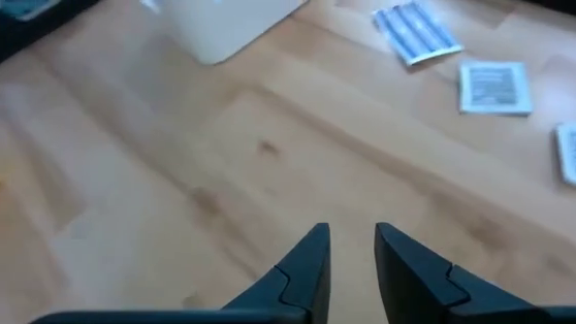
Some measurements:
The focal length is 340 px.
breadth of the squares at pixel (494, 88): 55 millimeters.
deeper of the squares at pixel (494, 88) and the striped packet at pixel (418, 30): The striped packet.
